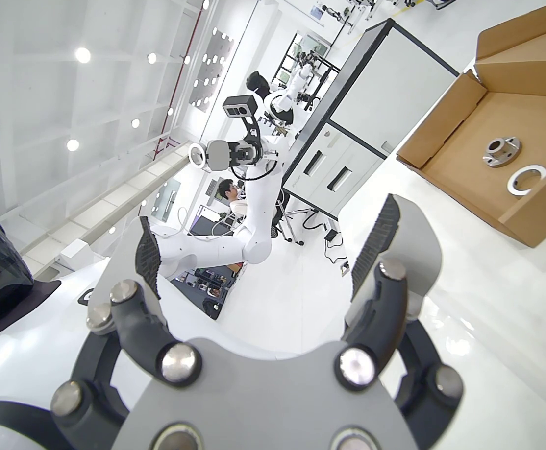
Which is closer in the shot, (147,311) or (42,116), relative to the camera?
(147,311)

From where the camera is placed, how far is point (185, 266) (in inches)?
23.72

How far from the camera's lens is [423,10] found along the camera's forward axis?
8.706 ft

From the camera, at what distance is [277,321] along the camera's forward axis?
2661 mm

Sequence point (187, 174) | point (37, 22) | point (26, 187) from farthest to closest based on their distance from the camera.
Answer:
point (187, 174)
point (26, 187)
point (37, 22)

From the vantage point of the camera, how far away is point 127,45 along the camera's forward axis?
3.789 meters

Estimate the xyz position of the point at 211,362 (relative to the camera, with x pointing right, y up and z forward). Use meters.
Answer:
(-0.017, -0.036, 0.063)

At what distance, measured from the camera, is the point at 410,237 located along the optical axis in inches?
3.22

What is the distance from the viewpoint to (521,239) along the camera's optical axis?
269 mm

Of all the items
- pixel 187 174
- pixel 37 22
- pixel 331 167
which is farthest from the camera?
pixel 187 174

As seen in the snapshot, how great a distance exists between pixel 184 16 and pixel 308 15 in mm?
2749

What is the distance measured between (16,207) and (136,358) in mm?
5441

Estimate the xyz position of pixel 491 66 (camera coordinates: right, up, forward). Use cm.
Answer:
(40.0, 28.8, 37.8)

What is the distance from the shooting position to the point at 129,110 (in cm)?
467.7

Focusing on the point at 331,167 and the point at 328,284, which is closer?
the point at 331,167

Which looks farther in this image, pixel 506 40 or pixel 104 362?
pixel 506 40

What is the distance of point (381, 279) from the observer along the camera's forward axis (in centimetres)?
7.6

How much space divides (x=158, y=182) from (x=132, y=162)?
792 mm

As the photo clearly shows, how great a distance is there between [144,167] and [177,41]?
3.153 metres

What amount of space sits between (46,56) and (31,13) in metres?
0.540

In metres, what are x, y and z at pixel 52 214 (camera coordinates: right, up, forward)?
(-4.287, 0.194, 4.348)

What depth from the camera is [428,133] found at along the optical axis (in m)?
0.494

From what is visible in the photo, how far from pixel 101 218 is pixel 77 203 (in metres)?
0.553
